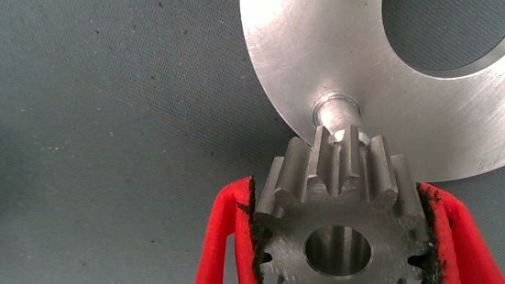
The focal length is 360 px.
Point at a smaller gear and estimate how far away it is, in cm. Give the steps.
Pixel: (339, 207)
Edge pixels: (265, 228), (422, 210)
Size in pixels = sqrt((422 - 265)**2 + (228 - 210)**2) = 158 px
True size ~ 3.4 cm
Distance = focal length * true size / size in pixels = 360 * 3.4 / 158 = 7.7 cm
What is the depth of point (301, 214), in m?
0.08
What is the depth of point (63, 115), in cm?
12.9
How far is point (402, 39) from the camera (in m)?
0.12
